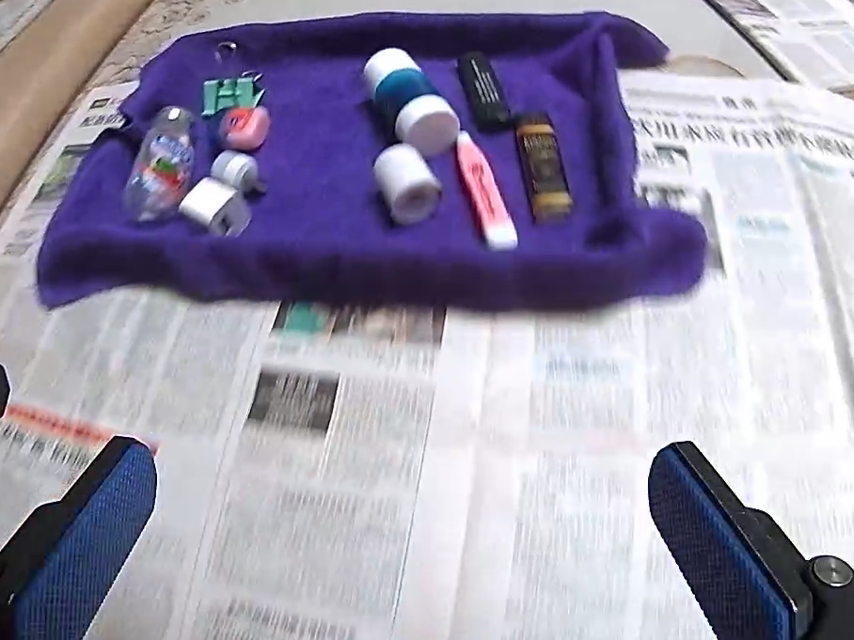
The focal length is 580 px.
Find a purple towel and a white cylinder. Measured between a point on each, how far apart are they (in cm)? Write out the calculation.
Purple towel: at (321, 241), depth ≈ 27.6 cm
White cylinder: at (409, 190), depth ≈ 29.8 cm
Difference in the image plane ≈ 5.1 cm
Depth difference = 29.8 − 27.6 = 2.2 cm
Total distance = √(difference in the image plane² + depth difference²) = √(5.1² + 2.2²) = 5.6 cm
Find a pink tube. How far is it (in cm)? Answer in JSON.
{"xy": [498, 227], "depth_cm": 29.3}
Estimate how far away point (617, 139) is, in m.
0.292
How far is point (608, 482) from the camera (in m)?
0.229
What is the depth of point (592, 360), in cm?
26.2
